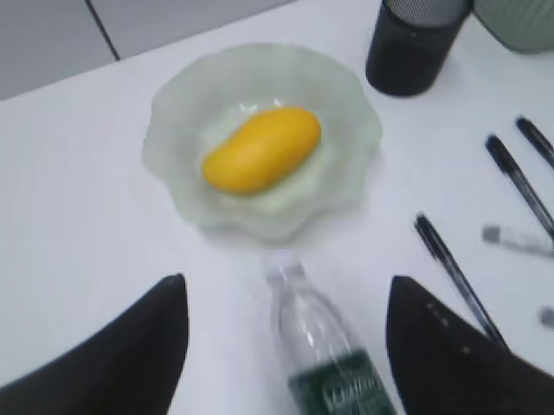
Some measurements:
From the image, the width of the mango is estimated at six centimetres.
When the bottle and the mango are compared by distance to the camera, the closer is the bottle.
At full length, the mango measures close to eleven centimetres.
